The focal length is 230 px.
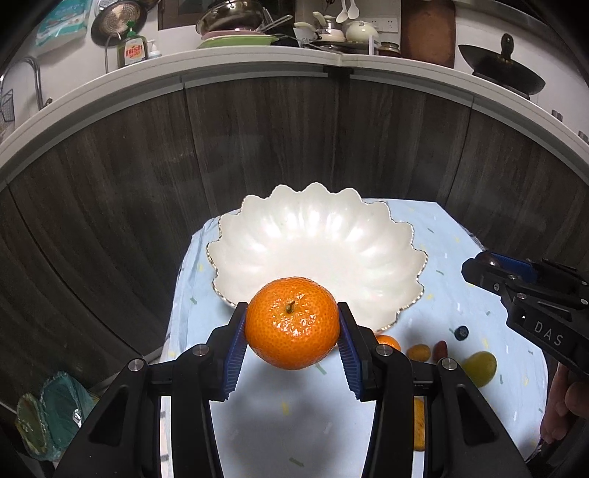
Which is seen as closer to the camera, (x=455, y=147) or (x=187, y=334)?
(x=187, y=334)

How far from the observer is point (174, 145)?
0.36 metres

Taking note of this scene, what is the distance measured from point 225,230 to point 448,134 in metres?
0.52

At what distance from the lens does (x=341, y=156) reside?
26.40 inches

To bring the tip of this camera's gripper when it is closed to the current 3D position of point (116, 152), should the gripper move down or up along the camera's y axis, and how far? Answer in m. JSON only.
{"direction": "up", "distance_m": 0.209}

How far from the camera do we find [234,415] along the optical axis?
0.603 ft

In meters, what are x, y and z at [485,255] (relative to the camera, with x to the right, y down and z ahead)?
(0.154, 0.004, 0.130)

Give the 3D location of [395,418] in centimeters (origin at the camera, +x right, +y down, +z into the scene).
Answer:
(2.8, 4.5, 4.3)

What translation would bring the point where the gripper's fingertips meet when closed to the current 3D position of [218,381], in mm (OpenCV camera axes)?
(-24, 8, -68)

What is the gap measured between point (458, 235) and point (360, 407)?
38.6cm

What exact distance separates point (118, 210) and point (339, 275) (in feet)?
1.38

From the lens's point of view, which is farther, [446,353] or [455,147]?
[455,147]

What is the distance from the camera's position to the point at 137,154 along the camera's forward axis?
0.32 meters

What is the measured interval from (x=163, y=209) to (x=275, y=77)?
1.259 ft

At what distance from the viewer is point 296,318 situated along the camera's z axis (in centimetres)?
9.1

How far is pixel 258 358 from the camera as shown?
23.5 cm

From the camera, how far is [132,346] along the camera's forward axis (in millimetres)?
508

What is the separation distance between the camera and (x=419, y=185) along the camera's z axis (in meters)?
0.51

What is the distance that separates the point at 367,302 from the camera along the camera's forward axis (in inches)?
10.95

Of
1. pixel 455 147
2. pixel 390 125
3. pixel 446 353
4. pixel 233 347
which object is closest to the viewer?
pixel 233 347

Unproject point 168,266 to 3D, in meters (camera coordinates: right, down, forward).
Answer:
(-0.295, 0.037, 0.490)

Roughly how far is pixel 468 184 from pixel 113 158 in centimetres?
74.1

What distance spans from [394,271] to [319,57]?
0.53 metres

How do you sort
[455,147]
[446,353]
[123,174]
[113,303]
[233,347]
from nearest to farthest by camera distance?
[233,347]
[446,353]
[123,174]
[455,147]
[113,303]

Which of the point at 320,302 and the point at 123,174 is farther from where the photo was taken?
the point at 123,174

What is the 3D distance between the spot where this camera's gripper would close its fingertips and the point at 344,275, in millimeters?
204

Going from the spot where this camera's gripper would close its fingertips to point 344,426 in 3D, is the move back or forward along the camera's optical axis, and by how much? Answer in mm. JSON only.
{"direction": "forward", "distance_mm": 44}
